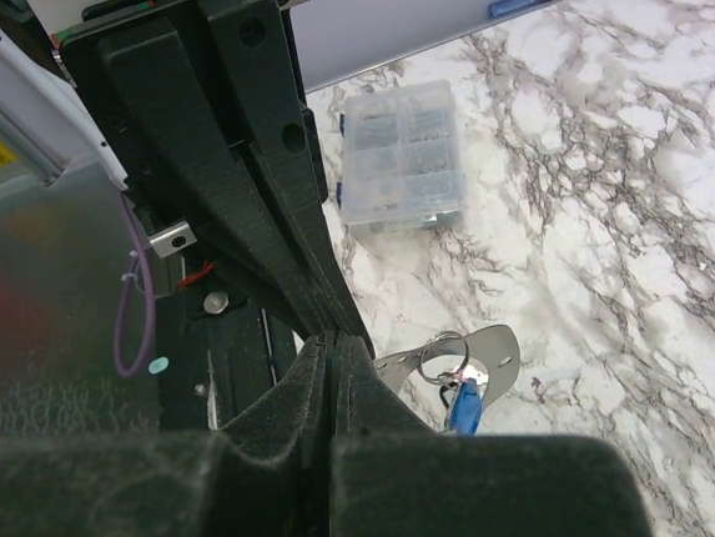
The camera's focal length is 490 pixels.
How far off is the point at (424, 3) from whoever took this picture? 738mm.
Which is more close to camera, the point at (58, 351) or the point at (196, 160)? The point at (196, 160).
Looking from the camera, how much further away is the point at (34, 235) than the point at (539, 352)? 263mm.
Let me know the depth of the point at (298, 230). 161mm.
Is the point at (669, 405) at less than 600mm from the camera? Yes.
